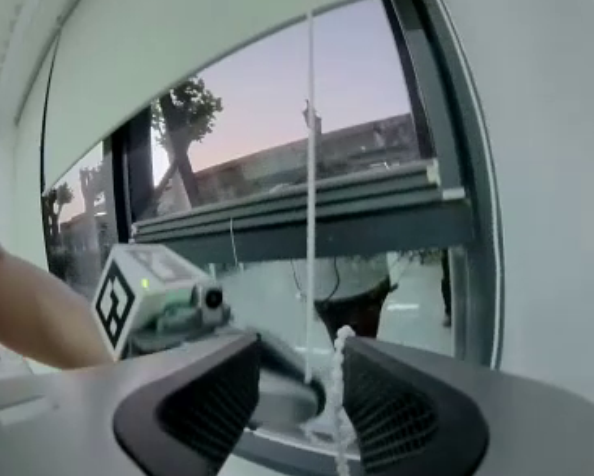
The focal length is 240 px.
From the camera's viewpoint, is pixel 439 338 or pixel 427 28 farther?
pixel 439 338

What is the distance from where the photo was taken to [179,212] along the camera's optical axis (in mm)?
571

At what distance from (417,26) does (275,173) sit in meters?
0.372

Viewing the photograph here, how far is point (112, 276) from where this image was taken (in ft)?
0.551

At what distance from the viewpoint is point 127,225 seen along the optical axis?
66.4 centimetres

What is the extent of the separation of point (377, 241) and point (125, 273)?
34.1 centimetres

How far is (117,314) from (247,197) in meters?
0.353

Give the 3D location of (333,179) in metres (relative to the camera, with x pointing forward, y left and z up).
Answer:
(0.400, -0.061, 0.098)

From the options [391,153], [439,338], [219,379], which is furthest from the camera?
[439,338]

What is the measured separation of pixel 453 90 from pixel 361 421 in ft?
1.274

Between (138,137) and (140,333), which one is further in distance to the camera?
(138,137)

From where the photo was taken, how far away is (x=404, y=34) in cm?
29.8

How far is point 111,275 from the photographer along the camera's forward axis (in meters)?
0.170

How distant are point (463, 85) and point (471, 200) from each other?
6.47 inches

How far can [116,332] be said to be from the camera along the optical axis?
15.3cm

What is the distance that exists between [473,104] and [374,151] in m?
0.180

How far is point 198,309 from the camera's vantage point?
194mm

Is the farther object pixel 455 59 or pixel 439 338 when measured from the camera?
pixel 439 338

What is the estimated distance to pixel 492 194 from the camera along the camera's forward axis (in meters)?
0.269

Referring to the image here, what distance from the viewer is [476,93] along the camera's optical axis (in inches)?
9.99

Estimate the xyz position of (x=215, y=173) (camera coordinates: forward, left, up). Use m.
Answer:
(0.557, 0.196, 0.153)

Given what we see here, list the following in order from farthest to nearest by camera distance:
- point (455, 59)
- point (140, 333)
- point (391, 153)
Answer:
point (391, 153), point (455, 59), point (140, 333)

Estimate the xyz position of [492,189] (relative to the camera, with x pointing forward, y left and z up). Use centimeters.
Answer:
(26.8, -25.8, 6.1)
